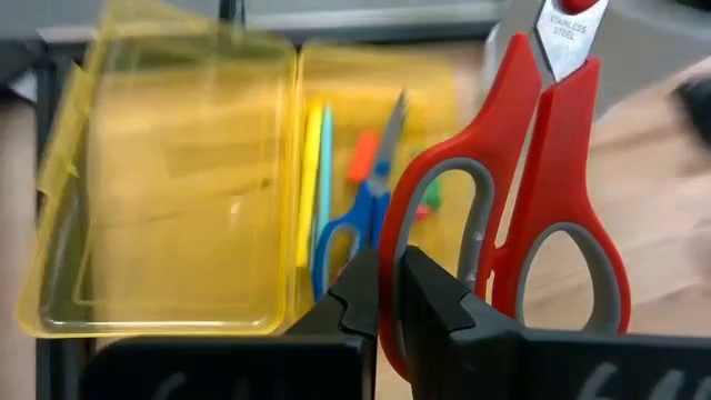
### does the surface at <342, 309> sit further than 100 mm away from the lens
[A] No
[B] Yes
A

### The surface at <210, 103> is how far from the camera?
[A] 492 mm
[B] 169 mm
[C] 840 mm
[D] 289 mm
D

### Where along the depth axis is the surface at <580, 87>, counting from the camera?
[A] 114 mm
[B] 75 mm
A

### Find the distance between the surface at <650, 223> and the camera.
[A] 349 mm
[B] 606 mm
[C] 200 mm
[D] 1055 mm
A

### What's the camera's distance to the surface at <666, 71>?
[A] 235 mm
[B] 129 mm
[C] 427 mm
A

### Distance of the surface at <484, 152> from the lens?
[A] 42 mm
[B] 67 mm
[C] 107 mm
C

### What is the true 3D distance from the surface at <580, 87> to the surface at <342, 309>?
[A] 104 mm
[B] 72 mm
A

